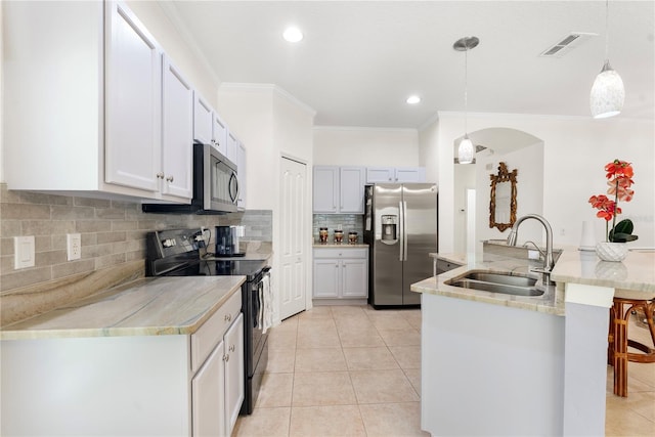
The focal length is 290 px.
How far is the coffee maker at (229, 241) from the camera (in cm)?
278.9
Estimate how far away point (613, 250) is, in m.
1.709
